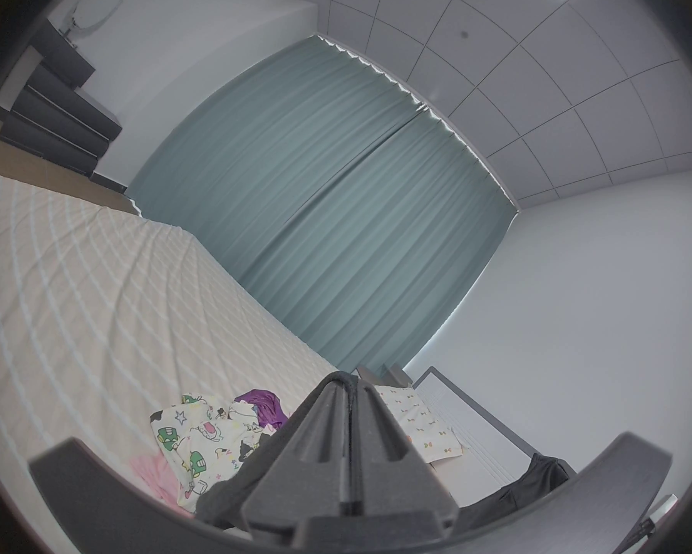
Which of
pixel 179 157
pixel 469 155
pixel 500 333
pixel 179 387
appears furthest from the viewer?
pixel 469 155

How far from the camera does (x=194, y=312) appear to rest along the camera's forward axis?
60.3 centimetres

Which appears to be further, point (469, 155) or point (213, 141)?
point (469, 155)

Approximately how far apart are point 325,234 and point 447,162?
1.470 m

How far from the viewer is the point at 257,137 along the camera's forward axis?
4.879ft

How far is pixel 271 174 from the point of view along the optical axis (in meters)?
1.516

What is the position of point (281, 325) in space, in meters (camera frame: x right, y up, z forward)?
(-0.409, -0.304, 1.210)

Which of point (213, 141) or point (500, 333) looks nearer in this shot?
point (500, 333)

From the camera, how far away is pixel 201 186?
1.430 m

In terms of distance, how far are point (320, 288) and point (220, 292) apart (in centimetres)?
82.6

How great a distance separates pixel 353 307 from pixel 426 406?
0.925m

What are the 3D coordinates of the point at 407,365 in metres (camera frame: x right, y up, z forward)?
(0.564, -0.813, 1.702)

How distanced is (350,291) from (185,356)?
4.289 ft

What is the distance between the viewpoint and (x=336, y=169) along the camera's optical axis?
1.585 m

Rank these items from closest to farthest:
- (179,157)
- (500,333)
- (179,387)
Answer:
(179,387)
(500,333)
(179,157)

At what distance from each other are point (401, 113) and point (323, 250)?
1.645 metres

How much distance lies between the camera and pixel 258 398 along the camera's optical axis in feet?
1.621

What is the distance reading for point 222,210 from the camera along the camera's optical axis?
4.807ft

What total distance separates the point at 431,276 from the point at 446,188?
0.888 metres

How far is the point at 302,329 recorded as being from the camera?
5.248 feet

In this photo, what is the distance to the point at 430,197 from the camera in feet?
5.636

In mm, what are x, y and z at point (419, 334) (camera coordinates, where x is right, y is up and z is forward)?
(685, -538, 1755)

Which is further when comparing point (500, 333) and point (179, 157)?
point (179, 157)
